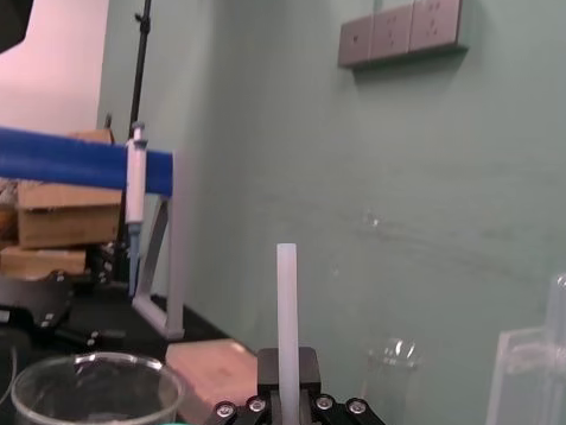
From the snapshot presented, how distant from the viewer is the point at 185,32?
163.9 cm

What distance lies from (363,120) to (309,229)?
0.872ft

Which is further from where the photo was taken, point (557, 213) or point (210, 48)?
point (210, 48)

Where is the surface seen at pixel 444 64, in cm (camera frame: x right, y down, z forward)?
(26.6, -24.5, 77.5)

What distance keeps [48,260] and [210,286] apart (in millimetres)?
763

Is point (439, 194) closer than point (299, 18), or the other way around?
point (439, 194)

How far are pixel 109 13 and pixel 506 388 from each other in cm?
290.8

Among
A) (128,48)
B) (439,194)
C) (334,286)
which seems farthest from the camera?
(128,48)

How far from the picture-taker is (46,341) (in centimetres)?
39.7

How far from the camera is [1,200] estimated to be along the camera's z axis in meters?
2.27

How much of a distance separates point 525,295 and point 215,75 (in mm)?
1094

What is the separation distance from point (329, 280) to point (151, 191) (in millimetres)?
438

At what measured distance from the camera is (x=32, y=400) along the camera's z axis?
0.871ft

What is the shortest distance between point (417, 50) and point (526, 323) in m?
0.45

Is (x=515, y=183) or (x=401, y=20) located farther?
(x=401, y=20)

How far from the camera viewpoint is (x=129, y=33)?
7.476 feet

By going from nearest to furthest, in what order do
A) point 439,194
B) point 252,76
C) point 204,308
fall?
1. point 439,194
2. point 252,76
3. point 204,308

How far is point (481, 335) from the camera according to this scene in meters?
0.70

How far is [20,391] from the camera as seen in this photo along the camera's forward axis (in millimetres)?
254

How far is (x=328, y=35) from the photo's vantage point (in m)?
1.01

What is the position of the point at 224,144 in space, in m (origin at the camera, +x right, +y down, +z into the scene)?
(-0.171, -0.201, 1.362)

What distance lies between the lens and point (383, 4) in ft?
2.91

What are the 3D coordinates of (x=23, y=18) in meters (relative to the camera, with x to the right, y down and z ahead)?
(-0.698, -0.521, 1.192)
